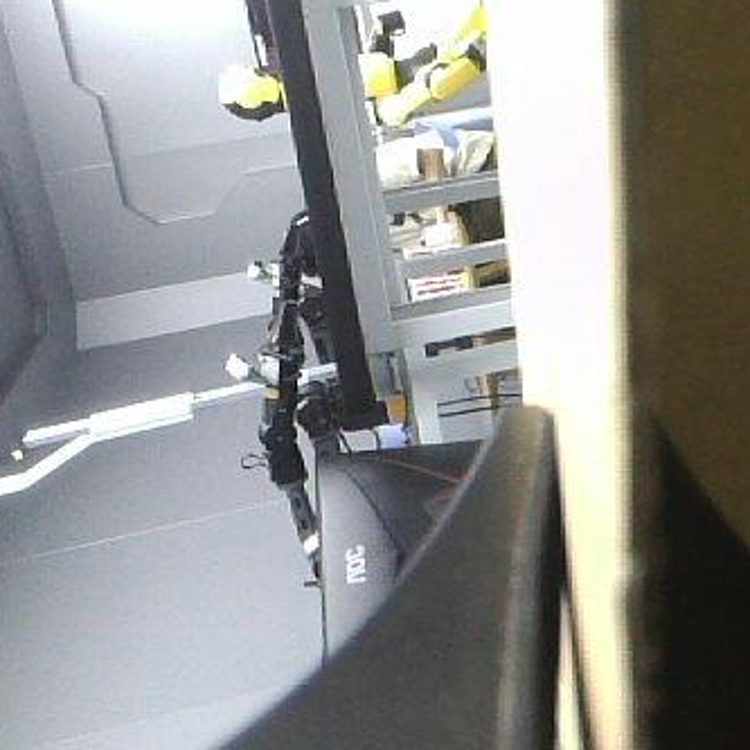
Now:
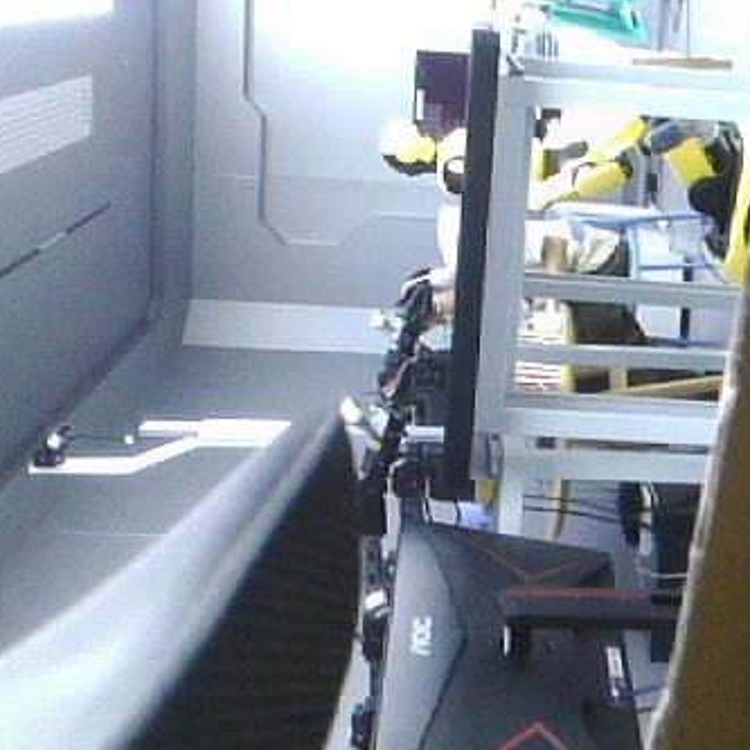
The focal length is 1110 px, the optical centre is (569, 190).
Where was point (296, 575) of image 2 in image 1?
on the gripper
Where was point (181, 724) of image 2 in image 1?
on the gripper
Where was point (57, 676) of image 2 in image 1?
on the gripper
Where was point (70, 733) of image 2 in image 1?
on the gripper
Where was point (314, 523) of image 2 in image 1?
on the gripper
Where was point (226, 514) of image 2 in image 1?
on the gripper
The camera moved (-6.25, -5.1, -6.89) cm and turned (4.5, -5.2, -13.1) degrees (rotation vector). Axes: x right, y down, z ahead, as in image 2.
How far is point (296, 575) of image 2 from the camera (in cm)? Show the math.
Same point in image 1: it moves with the camera, so can't triangulate
Depth: about 9.7 cm
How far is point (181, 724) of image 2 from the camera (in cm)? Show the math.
Same point in image 1: it moves with the camera, so can't triangulate
Depth: about 7.1 cm
